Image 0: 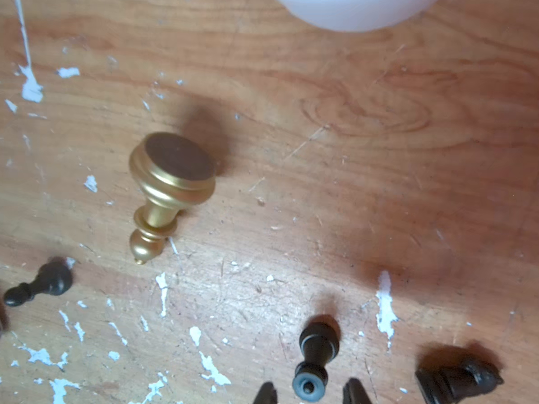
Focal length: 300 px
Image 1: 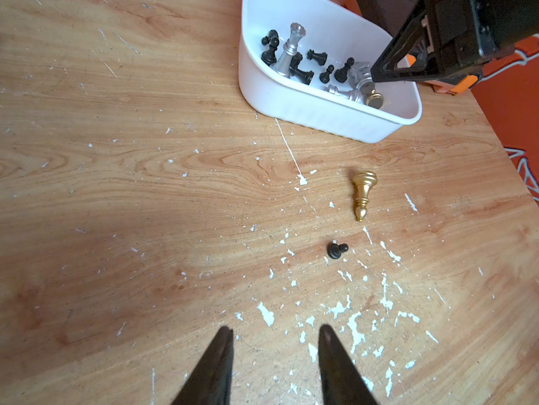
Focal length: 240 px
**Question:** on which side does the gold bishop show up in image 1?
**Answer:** Right

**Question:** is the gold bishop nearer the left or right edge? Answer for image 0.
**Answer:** Left

